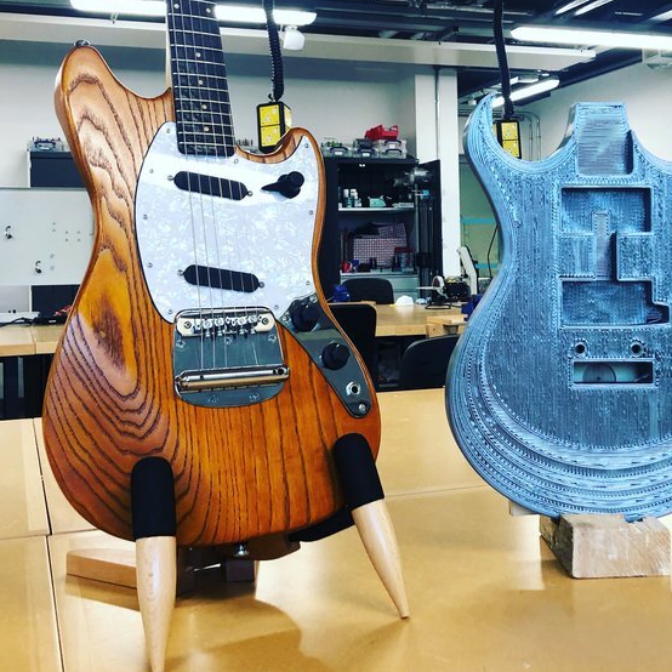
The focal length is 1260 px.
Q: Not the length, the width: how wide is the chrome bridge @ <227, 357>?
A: 3.8 inches
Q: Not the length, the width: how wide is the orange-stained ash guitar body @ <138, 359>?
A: 10.2 inches
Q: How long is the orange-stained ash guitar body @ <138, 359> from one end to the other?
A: 17.4 inches
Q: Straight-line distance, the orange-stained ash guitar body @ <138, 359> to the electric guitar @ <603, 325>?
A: 17.6 inches
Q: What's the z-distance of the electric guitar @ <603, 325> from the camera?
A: 48.0 inches
